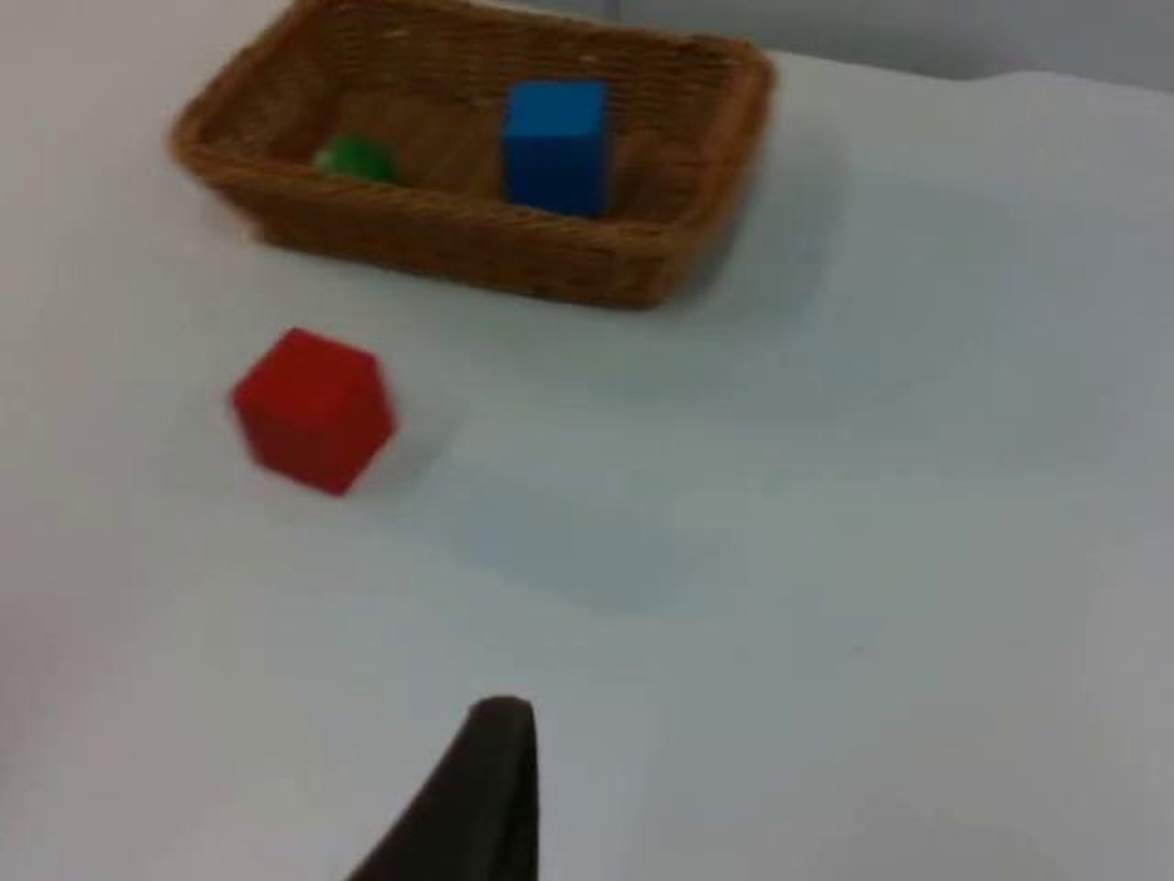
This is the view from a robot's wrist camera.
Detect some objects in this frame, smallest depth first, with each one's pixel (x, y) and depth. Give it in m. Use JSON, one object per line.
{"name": "red cube", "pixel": [314, 410], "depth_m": 0.467}
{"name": "blue cube", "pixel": [554, 145], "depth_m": 0.555}
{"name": "green ball", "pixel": [364, 158], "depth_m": 0.575}
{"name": "brown wicker basket", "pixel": [430, 79], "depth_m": 0.670}

